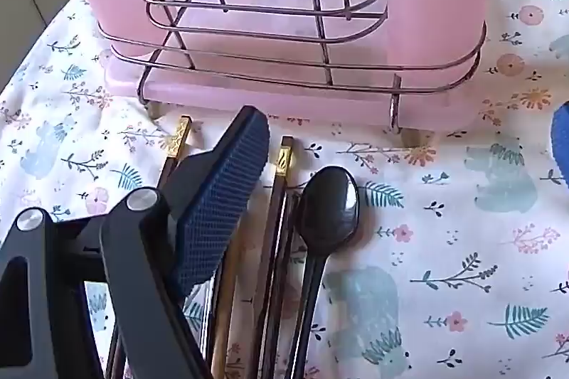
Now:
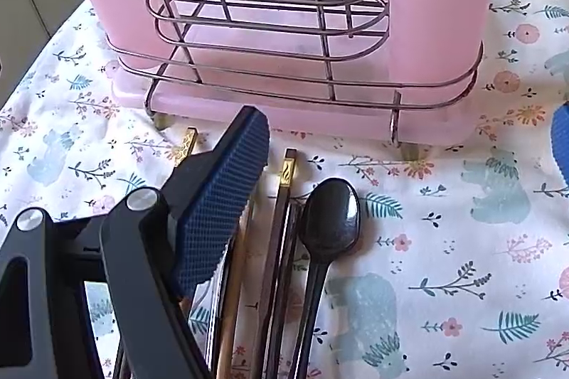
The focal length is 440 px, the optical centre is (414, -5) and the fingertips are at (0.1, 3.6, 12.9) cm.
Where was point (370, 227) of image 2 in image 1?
[369, 217]
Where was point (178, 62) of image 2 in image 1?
[171, 48]
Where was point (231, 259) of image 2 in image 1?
[226, 253]
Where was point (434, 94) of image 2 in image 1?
[435, 77]
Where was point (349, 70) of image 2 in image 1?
[346, 52]
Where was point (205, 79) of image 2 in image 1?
[198, 65]
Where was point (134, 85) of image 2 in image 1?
[126, 73]
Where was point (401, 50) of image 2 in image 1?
[400, 31]
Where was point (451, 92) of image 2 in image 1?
[453, 75]
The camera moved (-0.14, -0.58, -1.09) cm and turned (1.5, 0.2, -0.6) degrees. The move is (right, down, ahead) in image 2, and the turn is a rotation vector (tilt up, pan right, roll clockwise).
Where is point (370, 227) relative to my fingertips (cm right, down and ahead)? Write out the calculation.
Same point in image 1: (369, 217)
Lens distortion: too large to triangulate
Depth ~ 22.9 cm
Right of the camera ~ -2.6 cm
Down from the camera ~ 13.5 cm
Offset = (right, down, depth) - fingertips = (-2.6, 13.5, 22.9) - (0.1, 3.6, 12.9) = (-2.7, 9.9, 10.0) cm
Would closing now pinch that exact spot? no
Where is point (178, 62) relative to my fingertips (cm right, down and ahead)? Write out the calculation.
Same point in image 1: (171, 48)
Lens distortion: too large to triangulate
Depth ~ 25.0 cm
Right of the camera ~ -15.1 cm
Down from the camera ~ 4.3 cm
Offset = (right, down, depth) - fingertips = (-15.1, 4.3, 25.0) - (0.1, 3.6, 12.9) = (-15.2, 0.7, 12.1) cm
Would closing now pinch that exact spot? no
